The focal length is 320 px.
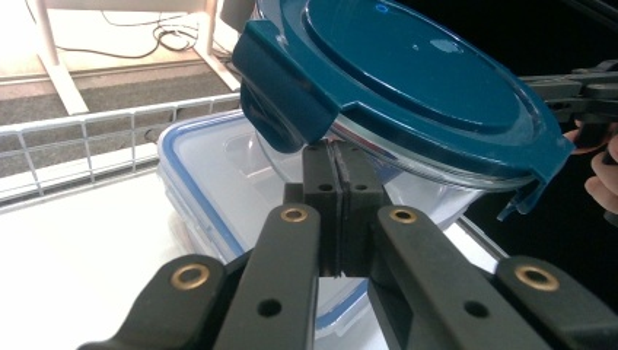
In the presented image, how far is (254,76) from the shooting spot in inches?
5.15

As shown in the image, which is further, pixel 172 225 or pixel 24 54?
pixel 24 54

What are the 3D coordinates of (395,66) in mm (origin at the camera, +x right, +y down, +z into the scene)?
(41, -52, 150)

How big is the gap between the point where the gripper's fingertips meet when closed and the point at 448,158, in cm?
4.5

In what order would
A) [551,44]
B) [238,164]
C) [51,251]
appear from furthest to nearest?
1. [551,44]
2. [51,251]
3. [238,164]

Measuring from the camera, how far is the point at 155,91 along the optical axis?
4.976ft

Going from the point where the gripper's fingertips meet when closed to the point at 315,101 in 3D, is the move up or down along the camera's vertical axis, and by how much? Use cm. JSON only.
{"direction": "up", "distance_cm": 2.8}

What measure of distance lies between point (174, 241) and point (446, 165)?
0.36m

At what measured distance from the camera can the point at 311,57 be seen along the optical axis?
0.13 m

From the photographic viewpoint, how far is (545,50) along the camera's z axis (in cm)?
85.2

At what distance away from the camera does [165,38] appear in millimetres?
1812

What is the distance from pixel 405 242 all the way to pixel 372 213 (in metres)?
0.02

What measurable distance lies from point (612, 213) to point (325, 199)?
249 mm

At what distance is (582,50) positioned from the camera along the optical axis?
2.671ft

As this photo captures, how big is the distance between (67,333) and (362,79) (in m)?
0.35

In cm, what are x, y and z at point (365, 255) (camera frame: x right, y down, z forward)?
(1.6, 2.3, 9.1)

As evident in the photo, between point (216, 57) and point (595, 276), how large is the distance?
192.0 cm

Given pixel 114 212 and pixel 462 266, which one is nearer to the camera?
pixel 462 266

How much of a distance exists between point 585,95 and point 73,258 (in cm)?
48.4

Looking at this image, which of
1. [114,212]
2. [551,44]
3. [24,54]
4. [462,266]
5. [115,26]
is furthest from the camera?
[115,26]

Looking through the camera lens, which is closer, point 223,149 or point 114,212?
point 223,149

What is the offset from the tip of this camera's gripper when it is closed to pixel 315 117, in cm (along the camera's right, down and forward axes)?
(-0.8, -2.3, 0.3)

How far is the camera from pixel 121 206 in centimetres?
40.0

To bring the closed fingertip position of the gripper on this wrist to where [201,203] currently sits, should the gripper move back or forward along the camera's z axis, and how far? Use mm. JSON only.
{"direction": "forward", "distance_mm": 25}

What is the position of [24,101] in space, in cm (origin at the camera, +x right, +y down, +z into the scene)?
(-112.1, -29.1, 123.5)

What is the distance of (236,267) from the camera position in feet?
0.22

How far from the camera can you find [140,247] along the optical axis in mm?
373
